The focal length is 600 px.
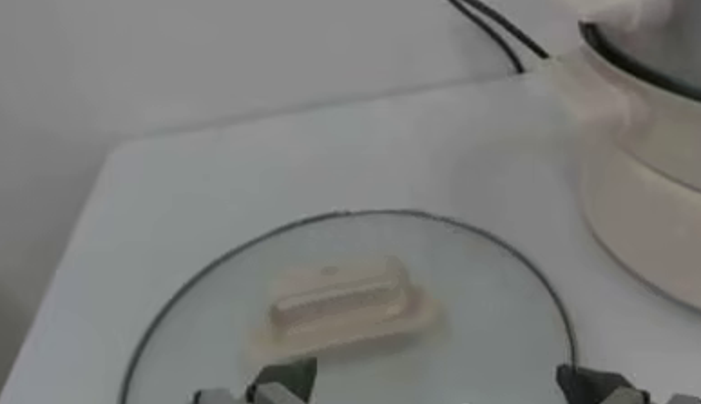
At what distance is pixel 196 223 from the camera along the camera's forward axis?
521mm

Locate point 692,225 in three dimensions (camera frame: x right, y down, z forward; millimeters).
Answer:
(203, 14, 334)

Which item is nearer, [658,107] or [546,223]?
[658,107]

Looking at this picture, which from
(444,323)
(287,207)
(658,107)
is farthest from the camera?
(287,207)

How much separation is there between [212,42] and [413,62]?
0.685 feet

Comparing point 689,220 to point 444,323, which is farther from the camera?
point 444,323

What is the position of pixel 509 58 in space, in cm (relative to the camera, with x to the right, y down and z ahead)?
(18.1, -16.1, 66.6)

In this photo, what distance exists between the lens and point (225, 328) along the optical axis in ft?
1.338

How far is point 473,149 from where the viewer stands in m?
0.561

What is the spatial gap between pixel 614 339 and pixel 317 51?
1.369ft

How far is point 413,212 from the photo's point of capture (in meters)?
0.483

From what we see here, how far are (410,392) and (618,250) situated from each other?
0.587 ft

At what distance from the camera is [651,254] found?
36.9cm

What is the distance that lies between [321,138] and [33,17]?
286 millimetres

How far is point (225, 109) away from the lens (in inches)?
25.87

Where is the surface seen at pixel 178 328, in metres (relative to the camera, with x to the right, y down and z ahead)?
(-0.116, 0.087, 0.416)

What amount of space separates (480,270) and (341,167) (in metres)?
0.193

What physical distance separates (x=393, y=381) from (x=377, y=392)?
12 mm

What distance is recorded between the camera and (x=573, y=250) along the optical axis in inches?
16.92

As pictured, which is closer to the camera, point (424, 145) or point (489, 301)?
point (489, 301)

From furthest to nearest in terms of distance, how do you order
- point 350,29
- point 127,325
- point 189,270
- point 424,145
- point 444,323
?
point 350,29 > point 424,145 > point 189,270 > point 127,325 > point 444,323

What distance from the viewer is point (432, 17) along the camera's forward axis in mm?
625

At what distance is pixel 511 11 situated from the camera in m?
0.629
